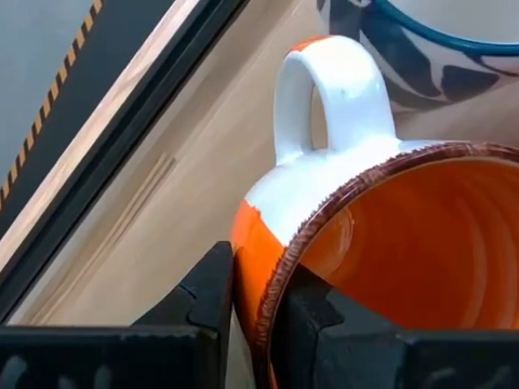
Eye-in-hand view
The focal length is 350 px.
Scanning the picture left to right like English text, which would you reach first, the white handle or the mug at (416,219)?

the white handle

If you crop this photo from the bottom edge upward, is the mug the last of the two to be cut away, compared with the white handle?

no

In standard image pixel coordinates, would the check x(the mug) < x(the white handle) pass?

no

